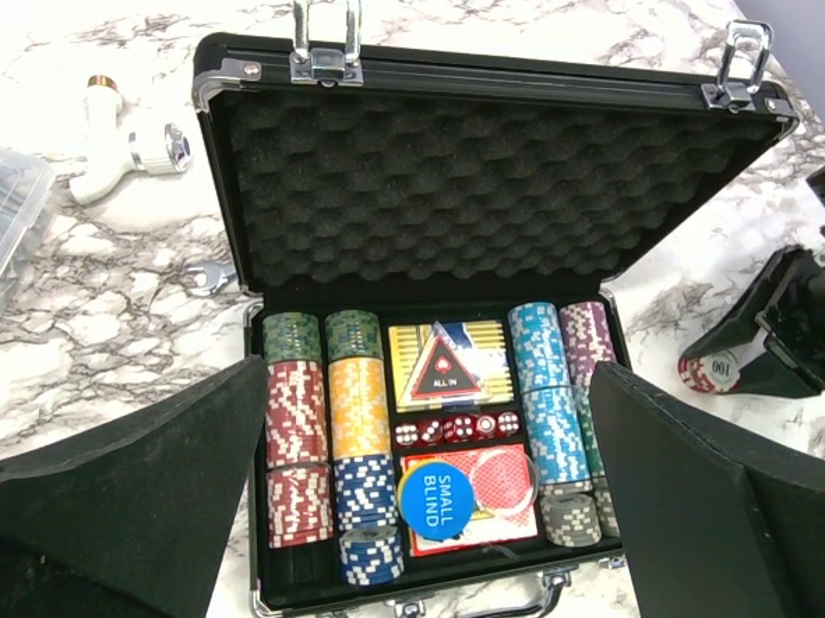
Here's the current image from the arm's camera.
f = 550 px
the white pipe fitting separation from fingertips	15.5 inches
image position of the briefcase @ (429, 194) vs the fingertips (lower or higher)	higher
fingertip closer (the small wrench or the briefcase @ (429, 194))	the briefcase
